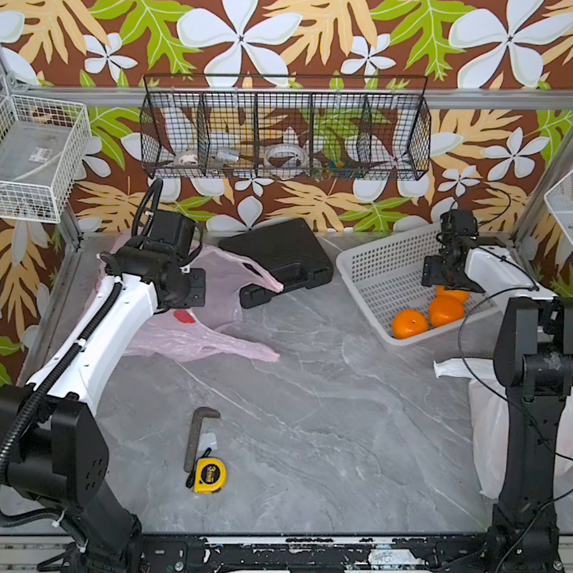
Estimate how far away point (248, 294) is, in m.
1.03
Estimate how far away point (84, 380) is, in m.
0.47
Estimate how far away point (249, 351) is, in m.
0.87
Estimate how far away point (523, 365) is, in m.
0.62
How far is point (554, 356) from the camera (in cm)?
62.6
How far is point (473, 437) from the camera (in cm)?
86.3
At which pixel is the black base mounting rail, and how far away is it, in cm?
(461, 561), 74.7 cm
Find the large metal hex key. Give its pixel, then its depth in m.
(199, 414), 0.915 m
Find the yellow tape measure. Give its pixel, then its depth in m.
(211, 477), 0.823 m
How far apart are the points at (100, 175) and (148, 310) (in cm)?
66.4
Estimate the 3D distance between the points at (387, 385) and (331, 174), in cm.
45.1
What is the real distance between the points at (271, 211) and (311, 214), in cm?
10.4
